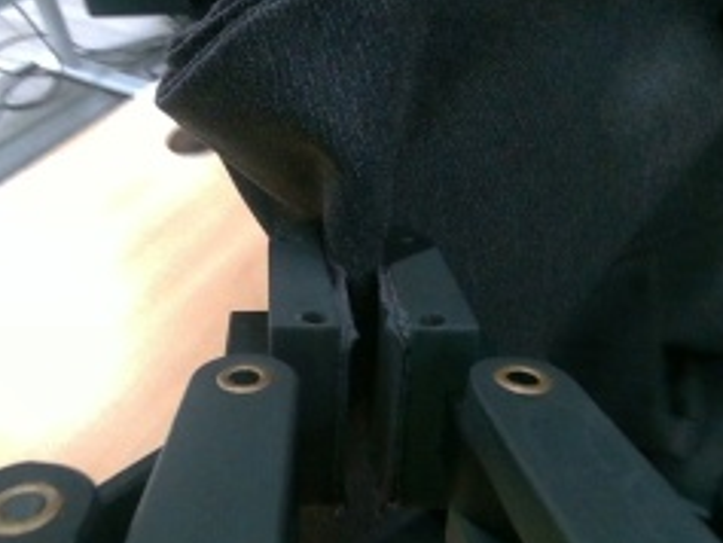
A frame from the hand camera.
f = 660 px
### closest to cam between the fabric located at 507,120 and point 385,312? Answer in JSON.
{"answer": "point 385,312"}

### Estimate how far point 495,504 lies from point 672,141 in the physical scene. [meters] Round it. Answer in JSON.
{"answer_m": 0.13}

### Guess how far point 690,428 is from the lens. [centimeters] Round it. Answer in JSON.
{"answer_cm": 25}

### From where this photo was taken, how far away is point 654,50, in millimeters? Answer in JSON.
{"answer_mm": 166}

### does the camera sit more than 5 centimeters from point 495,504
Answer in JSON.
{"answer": true}

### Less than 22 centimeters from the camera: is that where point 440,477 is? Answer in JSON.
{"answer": true}

